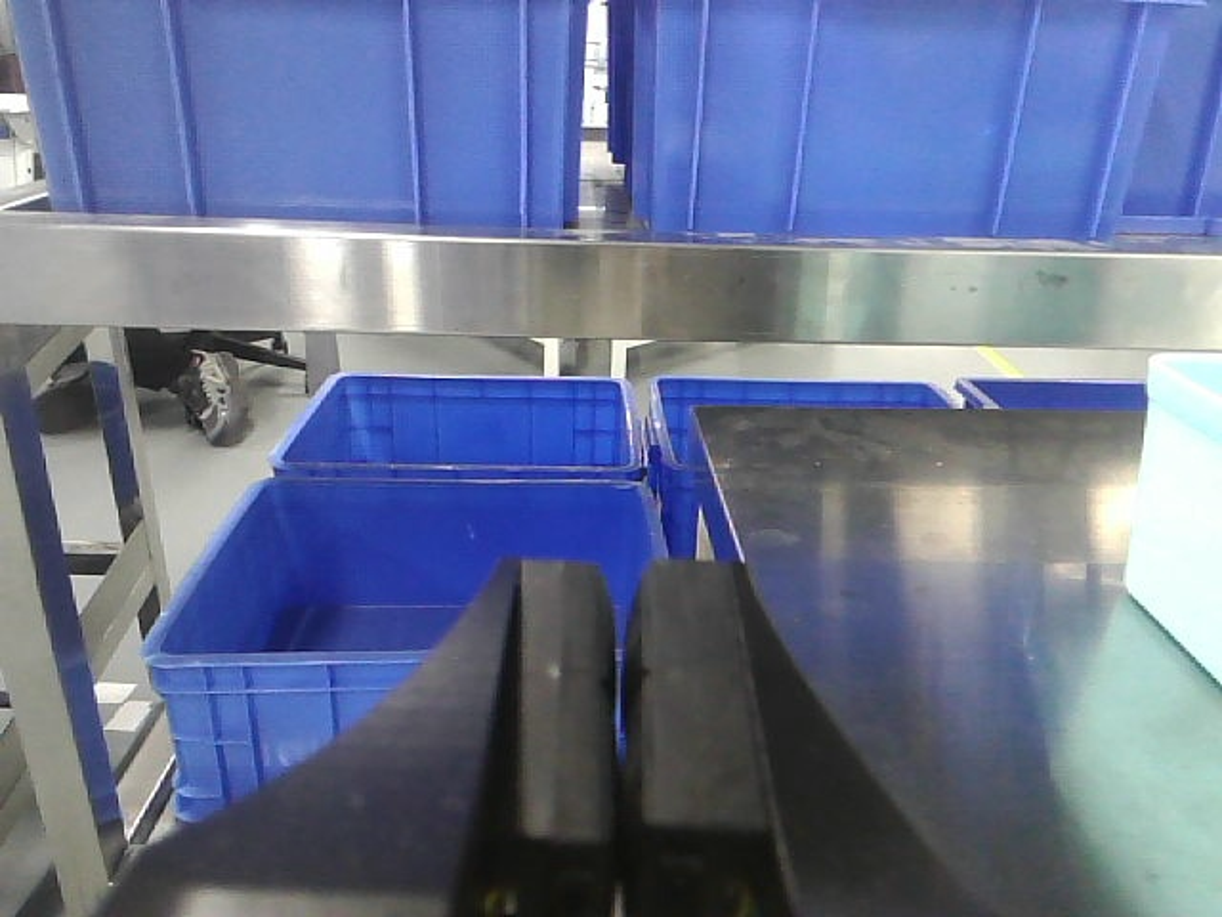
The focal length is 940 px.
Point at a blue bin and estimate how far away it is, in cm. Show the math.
Position in the image: (485, 428)
Endpoints: (295, 425), (640, 430)
Span in pixels = sqrt((640 - 295)^2 + (430 - 425)^2) = 345 px
Real span ≈ 45.7 cm
Distance = focal length * real span / span in pixels = 940 * 45.7 / 345 = 124.5 cm
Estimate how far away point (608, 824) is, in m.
0.082
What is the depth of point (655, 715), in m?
0.088
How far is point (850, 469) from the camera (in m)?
0.512
